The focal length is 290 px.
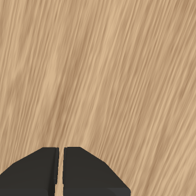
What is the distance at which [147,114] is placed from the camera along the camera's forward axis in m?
0.224

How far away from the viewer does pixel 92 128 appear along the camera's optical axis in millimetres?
230

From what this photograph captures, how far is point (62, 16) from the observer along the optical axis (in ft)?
0.679

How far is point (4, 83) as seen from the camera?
0.733 ft

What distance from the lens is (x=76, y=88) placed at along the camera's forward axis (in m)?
0.221

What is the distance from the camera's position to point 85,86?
221mm

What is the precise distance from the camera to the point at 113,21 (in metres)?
0.206

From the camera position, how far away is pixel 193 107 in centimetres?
22.0

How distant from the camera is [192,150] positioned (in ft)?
0.754

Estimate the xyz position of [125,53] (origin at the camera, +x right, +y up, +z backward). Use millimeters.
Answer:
(20, 32, -212)
